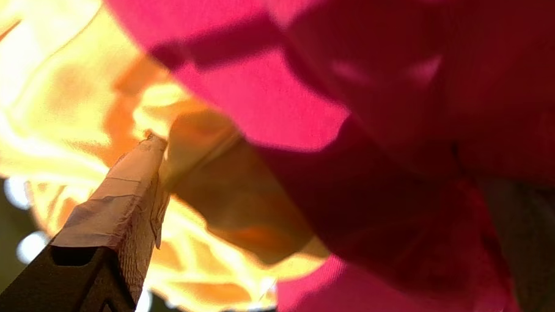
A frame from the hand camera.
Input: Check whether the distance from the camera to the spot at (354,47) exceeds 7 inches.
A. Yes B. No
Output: B
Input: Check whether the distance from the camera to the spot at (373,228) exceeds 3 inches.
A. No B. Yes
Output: B
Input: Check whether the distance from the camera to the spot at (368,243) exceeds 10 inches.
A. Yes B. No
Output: B
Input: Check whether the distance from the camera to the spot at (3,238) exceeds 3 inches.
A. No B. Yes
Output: B
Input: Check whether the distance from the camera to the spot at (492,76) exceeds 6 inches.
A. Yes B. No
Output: B
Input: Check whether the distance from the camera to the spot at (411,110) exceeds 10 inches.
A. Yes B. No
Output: B
